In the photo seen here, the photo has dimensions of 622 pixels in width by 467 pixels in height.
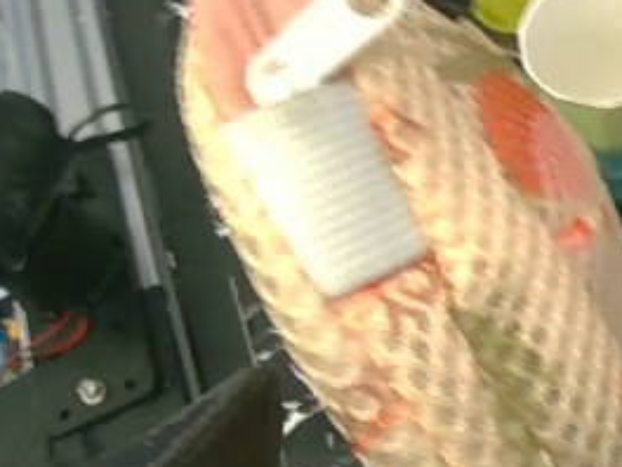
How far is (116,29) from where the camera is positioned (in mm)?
708

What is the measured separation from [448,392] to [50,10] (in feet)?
2.27

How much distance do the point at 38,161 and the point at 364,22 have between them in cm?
40.8

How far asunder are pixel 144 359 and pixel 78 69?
252 millimetres

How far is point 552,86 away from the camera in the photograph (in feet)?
1.32

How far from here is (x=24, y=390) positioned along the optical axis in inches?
22.20

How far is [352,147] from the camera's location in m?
0.11

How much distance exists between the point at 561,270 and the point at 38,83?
25.10 inches

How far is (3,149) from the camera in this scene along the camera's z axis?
48.1 cm

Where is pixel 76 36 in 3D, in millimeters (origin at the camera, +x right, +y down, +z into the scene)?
(-164, -141, 713)

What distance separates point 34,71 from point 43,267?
0.23 meters

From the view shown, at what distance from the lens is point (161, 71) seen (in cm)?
66.8

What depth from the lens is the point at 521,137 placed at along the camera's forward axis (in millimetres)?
123

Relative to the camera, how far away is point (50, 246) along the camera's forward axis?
20.80 inches

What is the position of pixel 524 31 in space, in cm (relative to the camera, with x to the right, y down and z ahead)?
(9.8, -9.3, 41.9)

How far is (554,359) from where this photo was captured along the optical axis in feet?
0.34

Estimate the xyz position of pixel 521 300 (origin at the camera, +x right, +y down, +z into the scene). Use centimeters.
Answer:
(2.4, 0.8, 10.5)

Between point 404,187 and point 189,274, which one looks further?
point 189,274

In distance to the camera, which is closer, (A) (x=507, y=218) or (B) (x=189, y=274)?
(A) (x=507, y=218)

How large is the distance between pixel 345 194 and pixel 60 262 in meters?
0.45
